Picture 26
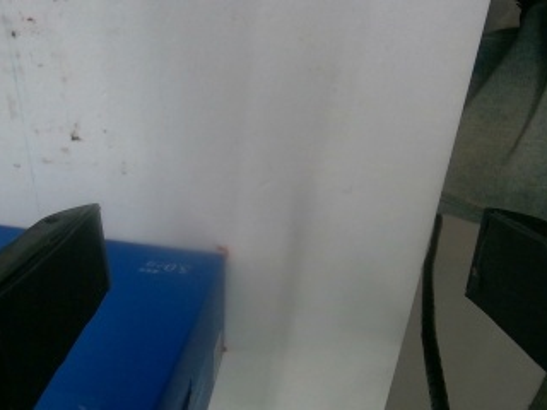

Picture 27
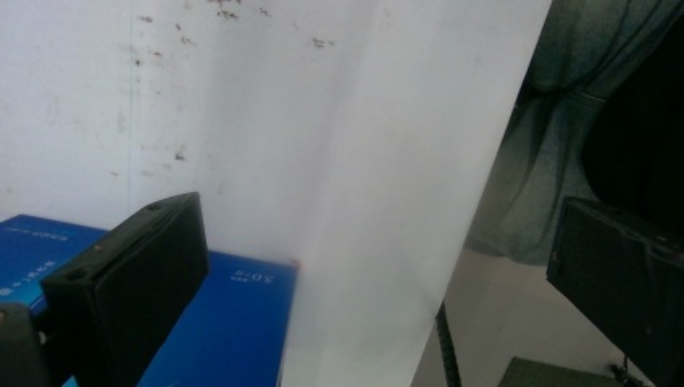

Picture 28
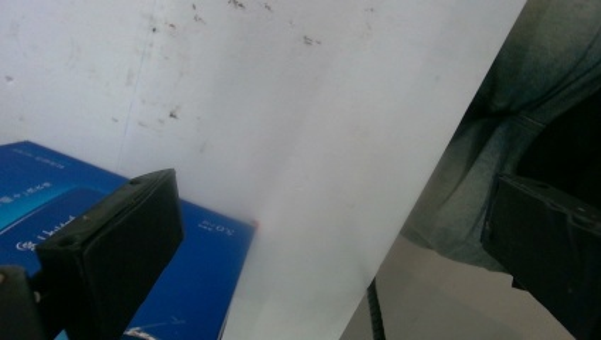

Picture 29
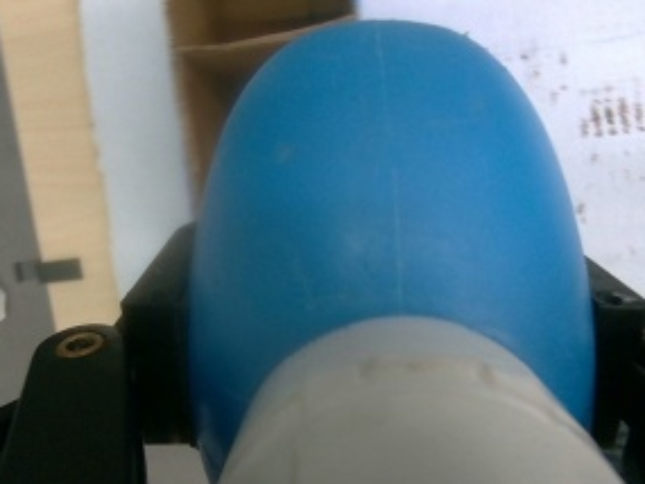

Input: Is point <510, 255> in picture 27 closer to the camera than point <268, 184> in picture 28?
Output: No
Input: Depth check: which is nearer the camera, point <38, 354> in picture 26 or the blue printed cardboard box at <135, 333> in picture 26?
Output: Point <38, 354> in picture 26
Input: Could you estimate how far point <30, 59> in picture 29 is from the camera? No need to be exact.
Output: 421 mm
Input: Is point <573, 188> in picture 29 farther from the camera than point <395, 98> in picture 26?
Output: Yes
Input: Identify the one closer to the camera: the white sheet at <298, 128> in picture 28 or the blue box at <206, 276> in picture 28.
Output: The blue box
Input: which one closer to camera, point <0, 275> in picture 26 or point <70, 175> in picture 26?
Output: Point <0, 275> in picture 26
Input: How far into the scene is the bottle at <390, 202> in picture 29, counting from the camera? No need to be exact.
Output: 69 mm
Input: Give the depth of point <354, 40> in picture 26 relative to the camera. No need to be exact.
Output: 220 mm
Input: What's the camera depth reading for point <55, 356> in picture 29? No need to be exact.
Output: 68 mm
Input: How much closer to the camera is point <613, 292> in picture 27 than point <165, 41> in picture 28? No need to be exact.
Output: 201 mm
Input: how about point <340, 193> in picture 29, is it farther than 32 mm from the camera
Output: Yes
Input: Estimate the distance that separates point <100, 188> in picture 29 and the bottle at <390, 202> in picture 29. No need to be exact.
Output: 431 mm
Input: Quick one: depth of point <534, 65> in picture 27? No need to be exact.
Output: 401 mm
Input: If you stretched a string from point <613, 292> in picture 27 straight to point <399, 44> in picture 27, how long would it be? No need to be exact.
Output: 229 mm
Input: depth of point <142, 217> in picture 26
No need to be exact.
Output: 274 mm
